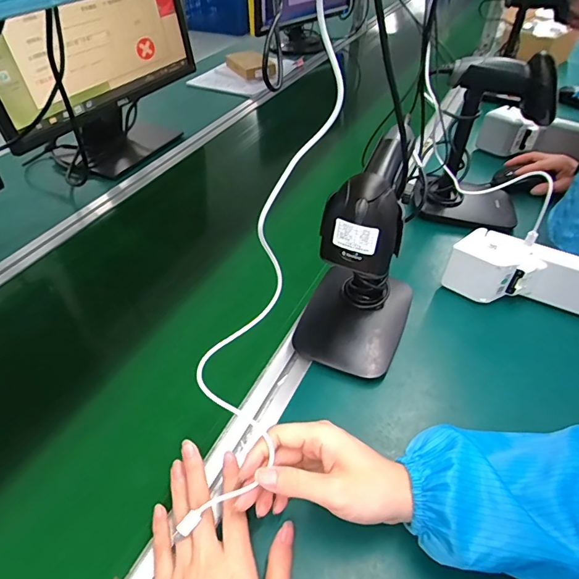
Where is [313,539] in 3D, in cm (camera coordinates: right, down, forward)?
(2.1, 21.9, 37.6)

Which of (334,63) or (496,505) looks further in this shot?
(496,505)

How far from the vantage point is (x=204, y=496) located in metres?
0.366

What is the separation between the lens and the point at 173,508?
1.226ft

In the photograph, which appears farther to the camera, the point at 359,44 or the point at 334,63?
the point at 359,44

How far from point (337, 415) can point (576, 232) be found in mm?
420

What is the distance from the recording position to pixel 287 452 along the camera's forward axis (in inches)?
14.62

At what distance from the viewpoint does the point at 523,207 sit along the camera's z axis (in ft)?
2.515

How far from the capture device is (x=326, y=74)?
1.602 meters

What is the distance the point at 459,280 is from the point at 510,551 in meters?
0.348

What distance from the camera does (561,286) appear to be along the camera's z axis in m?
0.554

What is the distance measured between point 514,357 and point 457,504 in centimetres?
26.6

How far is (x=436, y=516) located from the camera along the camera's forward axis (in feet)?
1.081

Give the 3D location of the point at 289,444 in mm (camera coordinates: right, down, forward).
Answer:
(0, 132, 365)

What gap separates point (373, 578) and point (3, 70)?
0.810m

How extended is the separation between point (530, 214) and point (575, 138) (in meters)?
0.246

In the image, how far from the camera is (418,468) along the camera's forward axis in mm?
356

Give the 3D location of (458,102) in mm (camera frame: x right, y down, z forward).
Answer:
(259, -286, 656)

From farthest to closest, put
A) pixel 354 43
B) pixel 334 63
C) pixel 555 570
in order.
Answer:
pixel 354 43
pixel 555 570
pixel 334 63

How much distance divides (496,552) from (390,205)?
0.281 meters

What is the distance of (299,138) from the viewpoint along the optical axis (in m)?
1.818

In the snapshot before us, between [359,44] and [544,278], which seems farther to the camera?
[359,44]

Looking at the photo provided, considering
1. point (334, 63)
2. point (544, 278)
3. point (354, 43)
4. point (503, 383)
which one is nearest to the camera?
point (334, 63)
